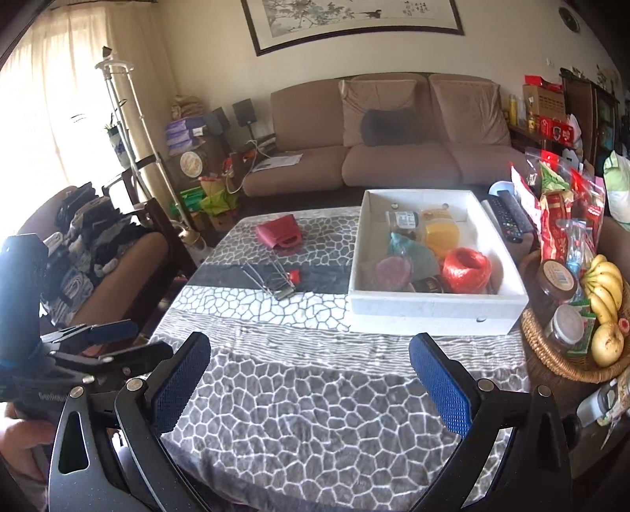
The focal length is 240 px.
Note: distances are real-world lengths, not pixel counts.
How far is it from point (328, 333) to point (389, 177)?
3.099 feet

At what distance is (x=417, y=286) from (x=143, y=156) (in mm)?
2004

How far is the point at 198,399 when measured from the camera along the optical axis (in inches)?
14.50

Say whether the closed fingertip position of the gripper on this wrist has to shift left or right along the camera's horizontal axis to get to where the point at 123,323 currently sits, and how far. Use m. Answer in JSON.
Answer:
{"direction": "left", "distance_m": 0.200}

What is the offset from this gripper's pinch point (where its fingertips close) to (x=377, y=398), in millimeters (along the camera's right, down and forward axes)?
(104, 174, 191)

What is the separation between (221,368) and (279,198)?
1.088 meters

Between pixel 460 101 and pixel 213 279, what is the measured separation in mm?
1727

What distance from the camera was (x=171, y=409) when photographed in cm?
6.7

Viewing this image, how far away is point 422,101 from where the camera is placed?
4.083 ft

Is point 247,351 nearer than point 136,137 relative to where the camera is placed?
Yes

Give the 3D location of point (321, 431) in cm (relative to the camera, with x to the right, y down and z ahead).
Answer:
(1.8, 25.3, 29.8)

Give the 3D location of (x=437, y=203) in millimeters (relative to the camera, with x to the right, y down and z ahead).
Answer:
(353, -160, 588)

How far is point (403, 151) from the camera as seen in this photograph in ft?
3.819

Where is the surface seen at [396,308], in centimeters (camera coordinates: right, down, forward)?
(13.3, 7.2, 34.9)

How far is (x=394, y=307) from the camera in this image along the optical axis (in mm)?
349

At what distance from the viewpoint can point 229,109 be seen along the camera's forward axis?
172.0 centimetres

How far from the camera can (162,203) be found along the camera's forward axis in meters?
1.628

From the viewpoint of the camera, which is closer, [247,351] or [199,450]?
[199,450]

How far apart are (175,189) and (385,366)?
1546 mm

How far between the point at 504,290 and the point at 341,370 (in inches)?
13.56

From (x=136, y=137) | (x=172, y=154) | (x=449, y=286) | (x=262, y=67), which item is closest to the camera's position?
(x=449, y=286)

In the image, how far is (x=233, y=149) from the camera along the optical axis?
190.5 centimetres

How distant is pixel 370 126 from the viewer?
1.278 m

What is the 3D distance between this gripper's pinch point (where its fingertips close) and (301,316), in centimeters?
36.6

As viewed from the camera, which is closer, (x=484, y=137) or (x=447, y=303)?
(x=447, y=303)

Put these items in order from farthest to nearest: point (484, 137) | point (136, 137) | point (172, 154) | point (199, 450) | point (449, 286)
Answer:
point (172, 154), point (136, 137), point (484, 137), point (449, 286), point (199, 450)

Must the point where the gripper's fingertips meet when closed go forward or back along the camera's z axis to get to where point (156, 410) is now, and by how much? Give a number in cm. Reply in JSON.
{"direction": "back", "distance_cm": 7.1}
